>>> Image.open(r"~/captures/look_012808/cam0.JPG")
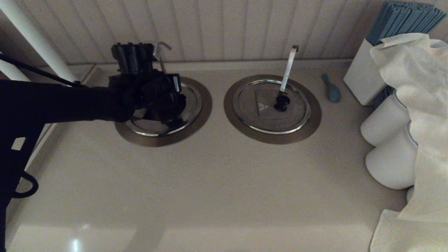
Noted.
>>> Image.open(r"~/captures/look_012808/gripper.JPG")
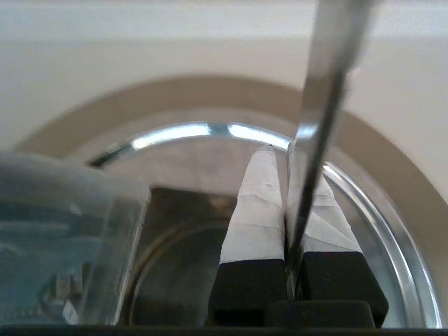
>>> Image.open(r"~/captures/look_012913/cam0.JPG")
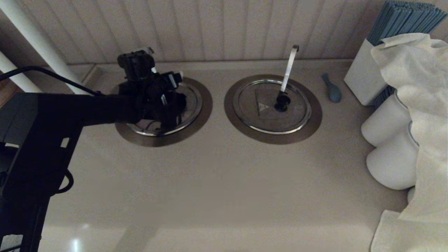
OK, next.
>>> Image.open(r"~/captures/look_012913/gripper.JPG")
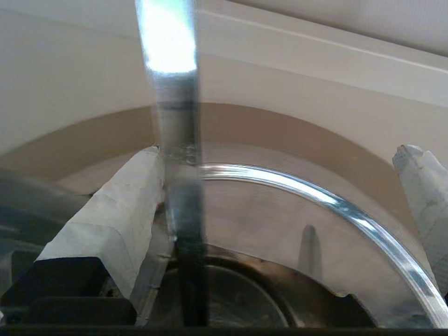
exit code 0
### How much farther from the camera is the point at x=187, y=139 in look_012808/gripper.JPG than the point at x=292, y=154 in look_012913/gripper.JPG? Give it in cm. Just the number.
2.8

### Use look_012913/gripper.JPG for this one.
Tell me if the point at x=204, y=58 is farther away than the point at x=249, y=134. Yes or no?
yes

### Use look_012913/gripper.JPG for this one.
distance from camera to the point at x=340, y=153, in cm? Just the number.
17.9

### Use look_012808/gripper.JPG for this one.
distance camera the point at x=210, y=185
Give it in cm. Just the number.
19.1

